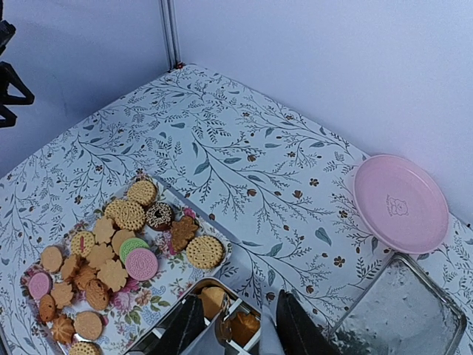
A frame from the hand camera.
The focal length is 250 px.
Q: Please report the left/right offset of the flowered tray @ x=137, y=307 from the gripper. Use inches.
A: 5.1 inches left
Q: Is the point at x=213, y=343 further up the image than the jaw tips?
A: no
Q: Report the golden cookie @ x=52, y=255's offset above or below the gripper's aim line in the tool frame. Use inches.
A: 5.8 inches down
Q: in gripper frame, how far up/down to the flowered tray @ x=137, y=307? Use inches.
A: 7.2 inches down
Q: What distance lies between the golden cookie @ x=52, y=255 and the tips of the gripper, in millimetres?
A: 353 millimetres
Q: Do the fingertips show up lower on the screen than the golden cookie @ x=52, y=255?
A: yes
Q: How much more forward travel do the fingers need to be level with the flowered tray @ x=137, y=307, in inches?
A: 4.6 inches
